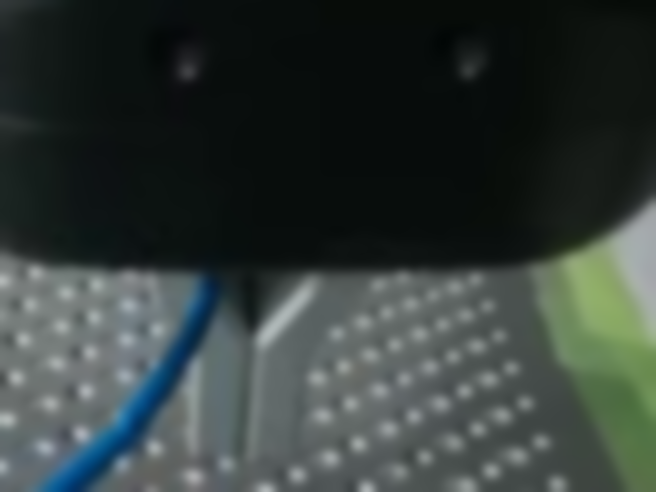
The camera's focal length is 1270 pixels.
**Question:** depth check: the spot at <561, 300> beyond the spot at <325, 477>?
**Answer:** yep

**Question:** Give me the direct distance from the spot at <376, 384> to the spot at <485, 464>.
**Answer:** 4.3 cm

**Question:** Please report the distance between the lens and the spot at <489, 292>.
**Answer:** 47.7 cm

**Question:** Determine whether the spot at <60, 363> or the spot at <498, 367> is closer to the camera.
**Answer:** the spot at <60, 363>

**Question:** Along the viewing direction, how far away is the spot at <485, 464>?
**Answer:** 37.8 cm

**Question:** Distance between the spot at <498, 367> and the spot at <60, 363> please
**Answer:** 15.0 cm

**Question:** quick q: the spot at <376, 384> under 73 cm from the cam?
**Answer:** yep

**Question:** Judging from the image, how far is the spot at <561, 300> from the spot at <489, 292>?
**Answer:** 2.9 cm

